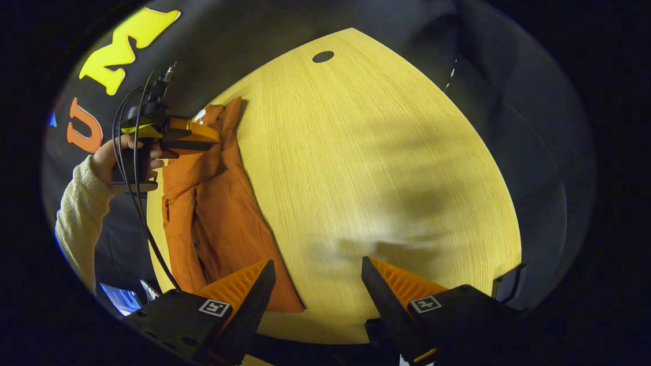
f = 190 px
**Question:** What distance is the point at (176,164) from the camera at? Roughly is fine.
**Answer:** About 0.45 m

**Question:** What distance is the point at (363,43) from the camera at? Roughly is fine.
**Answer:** About 0.33 m

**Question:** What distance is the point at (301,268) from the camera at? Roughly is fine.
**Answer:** About 0.25 m

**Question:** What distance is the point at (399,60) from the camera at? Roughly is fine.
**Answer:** About 0.28 m

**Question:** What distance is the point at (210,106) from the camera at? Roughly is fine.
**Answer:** About 0.45 m

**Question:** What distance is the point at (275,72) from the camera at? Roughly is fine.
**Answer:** About 0.41 m

